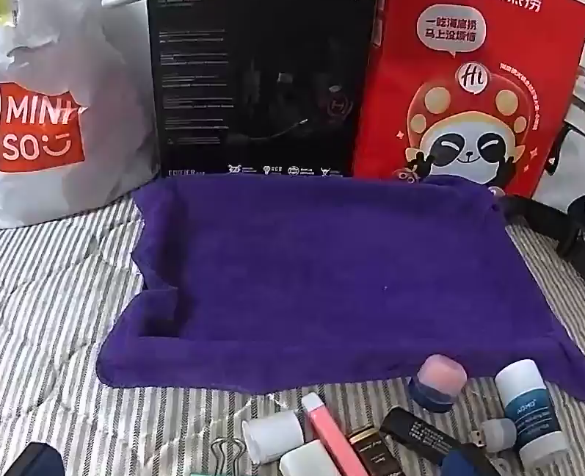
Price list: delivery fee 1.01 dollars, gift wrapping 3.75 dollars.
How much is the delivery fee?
The delivery fee is 1.01 dollars.
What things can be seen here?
There is a purple cloth, a white Miniso bag, a black box, a red box with a cartoon panda, a binder clip, a white bottle with a blue label, a pink and blue round item, a pink and white stick and some other small items on a striped cover.
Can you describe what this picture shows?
A purple cloth is spread on a striped, quilted surface, with small items in front of it and a white bag, a black box and a red box behind it.
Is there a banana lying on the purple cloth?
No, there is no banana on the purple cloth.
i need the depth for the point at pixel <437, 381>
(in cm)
28.2cm
